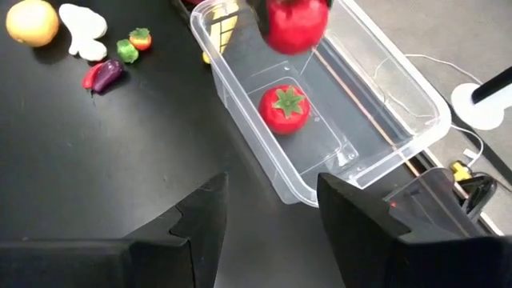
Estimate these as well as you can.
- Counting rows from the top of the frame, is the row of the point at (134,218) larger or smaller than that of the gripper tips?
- The row number is larger for the point at (134,218).
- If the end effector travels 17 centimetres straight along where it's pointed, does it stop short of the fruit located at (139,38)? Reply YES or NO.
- YES
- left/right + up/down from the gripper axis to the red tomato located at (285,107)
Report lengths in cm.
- It's 3 centimetres right and 2 centimetres down in the gripper's frame.
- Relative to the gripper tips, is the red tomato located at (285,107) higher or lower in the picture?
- In the picture, the red tomato located at (285,107) appears higher than the gripper tips.
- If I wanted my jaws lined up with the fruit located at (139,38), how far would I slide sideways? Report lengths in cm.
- Estimate: 19 centimetres left.
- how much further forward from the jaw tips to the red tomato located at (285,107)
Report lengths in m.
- 0.24 metres from the fingertips.
